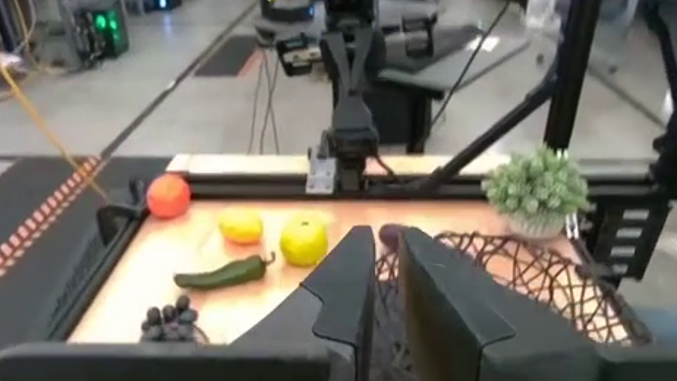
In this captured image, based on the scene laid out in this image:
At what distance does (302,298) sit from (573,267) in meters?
0.726

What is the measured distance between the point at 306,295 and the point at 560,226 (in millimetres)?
736

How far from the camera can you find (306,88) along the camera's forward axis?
3.763 m

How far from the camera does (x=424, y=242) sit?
9.6 centimetres

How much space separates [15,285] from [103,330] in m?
1.621

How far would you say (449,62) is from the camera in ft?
4.524

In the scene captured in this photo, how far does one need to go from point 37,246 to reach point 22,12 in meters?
3.216

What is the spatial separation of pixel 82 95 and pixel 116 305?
3.656 metres

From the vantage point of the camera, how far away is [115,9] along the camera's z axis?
4551mm

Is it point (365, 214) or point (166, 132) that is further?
point (166, 132)

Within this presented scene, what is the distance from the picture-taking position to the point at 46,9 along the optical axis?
176.41 inches

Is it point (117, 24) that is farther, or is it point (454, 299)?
point (117, 24)

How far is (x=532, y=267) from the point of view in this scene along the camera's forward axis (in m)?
0.700

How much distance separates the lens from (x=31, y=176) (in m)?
2.651

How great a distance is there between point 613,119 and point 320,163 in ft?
9.564

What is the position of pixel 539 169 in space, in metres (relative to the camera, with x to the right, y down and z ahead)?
(0.307, -0.033, 0.716)

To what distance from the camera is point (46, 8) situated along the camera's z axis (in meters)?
4.480

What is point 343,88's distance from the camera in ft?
1.725

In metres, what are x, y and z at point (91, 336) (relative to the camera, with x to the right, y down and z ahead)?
(-0.319, 0.188, 0.619)

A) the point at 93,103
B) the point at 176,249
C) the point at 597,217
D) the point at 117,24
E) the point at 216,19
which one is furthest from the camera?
the point at 216,19

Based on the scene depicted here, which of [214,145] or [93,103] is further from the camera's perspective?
[93,103]

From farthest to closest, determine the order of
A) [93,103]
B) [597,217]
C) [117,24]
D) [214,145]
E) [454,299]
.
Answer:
1. [117,24]
2. [93,103]
3. [214,145]
4. [597,217]
5. [454,299]

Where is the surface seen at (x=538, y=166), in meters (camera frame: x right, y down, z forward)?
(0.305, -0.037, 0.718)
